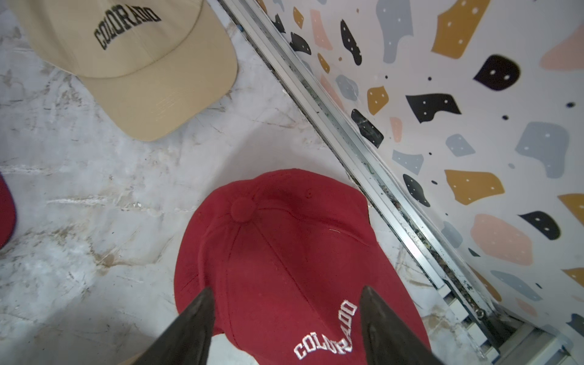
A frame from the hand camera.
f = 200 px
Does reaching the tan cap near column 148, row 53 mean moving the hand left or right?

left

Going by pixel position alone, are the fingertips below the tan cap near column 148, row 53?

yes

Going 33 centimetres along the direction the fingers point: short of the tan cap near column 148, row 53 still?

no

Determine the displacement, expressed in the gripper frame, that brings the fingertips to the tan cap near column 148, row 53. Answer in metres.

0.154 metres left / 0.105 metres up / 0.193 metres forward

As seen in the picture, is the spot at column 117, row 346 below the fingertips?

yes

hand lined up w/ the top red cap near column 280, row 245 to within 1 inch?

yes

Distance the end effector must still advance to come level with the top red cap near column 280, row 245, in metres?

0.045 metres

